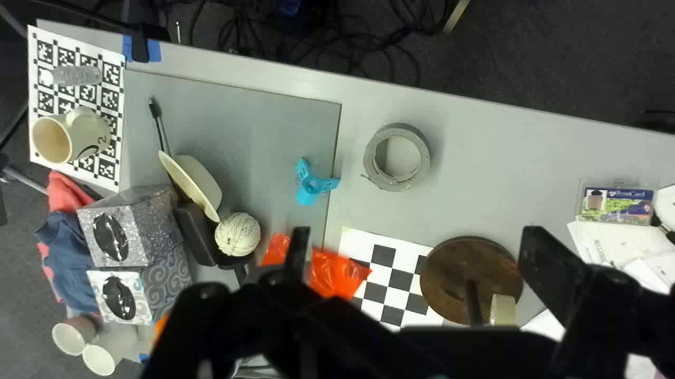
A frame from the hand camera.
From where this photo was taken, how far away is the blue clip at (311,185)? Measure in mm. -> 638 mm
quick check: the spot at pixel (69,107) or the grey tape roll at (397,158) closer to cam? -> the grey tape roll at (397,158)
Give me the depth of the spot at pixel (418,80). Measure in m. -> 1.371 m
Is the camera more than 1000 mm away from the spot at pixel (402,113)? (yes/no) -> no
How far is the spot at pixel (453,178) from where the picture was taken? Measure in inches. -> 25.1 in
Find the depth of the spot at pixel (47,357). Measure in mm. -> 2215 mm
